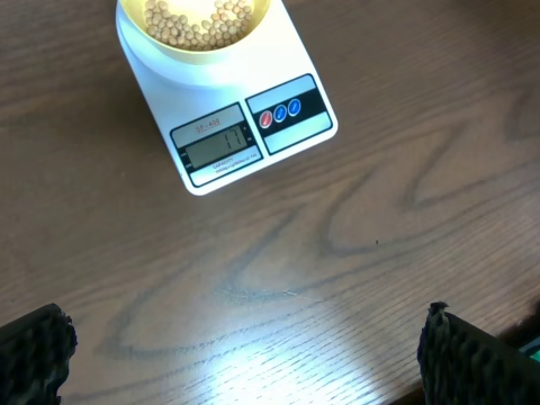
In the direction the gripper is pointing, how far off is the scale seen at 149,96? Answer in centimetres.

25.2 cm along the approach axis.

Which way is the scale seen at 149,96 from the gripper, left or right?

From what I can see, left.

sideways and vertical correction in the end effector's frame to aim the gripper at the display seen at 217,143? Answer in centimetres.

In the end effector's frame, pointing the fingers straight at the display seen at 217,143 calls for a shift of 2.9 cm to the left and 2.2 cm down.

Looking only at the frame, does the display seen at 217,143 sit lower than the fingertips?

No.

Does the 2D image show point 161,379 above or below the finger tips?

Point 161,379 appears below the finger tips in the 2D image.

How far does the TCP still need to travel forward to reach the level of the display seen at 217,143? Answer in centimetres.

Estimated 24.2 cm.

